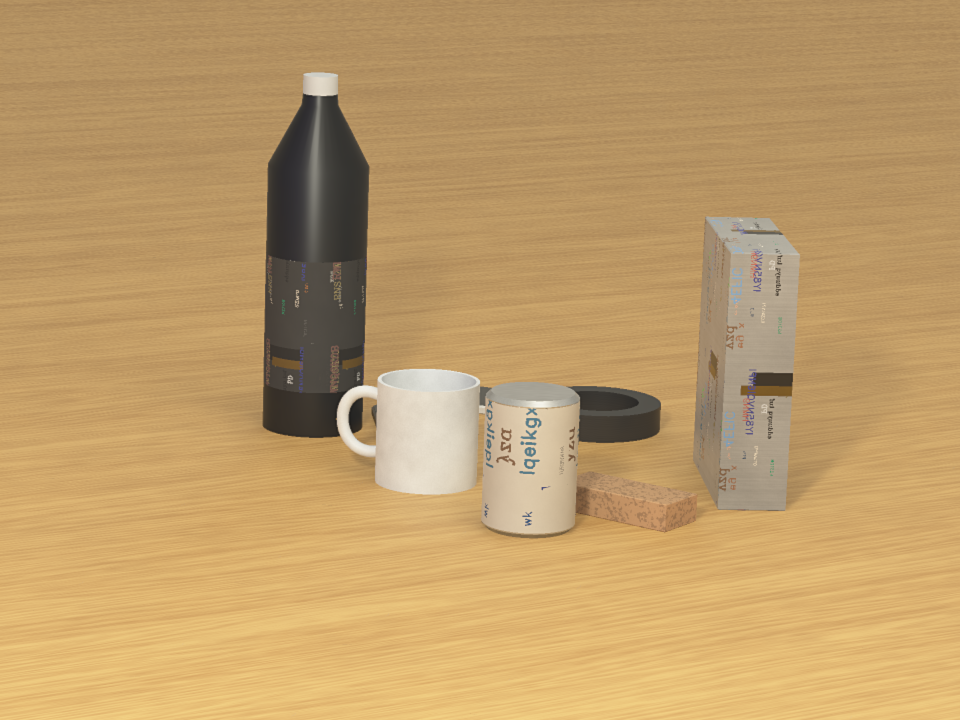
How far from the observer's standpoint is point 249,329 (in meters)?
3.28

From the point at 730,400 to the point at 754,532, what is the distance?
0.11 meters

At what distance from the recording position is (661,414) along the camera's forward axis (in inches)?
117.56

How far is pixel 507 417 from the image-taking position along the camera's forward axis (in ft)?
8.36

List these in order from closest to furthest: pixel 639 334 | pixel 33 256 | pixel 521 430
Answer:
pixel 521 430 < pixel 639 334 < pixel 33 256

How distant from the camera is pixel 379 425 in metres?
2.70

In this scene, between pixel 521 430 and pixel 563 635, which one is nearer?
pixel 563 635

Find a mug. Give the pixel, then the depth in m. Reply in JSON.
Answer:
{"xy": [420, 430], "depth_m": 2.674}

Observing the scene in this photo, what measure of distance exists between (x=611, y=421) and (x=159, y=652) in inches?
28.24

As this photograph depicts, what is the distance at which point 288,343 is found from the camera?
2843 mm

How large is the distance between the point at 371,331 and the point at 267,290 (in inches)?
17.37

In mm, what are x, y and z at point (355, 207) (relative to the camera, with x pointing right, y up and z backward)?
(-107, 131, -2828)

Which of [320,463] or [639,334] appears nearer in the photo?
[320,463]

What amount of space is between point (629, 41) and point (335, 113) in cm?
287.6

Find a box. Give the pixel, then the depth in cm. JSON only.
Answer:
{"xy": [634, 502], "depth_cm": 260.9}

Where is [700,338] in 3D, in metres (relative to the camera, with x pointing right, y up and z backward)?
(0.187, 0.018, -2.791)

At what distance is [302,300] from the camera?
2831 millimetres

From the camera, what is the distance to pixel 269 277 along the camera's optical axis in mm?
2850

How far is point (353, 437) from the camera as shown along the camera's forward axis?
2735 millimetres
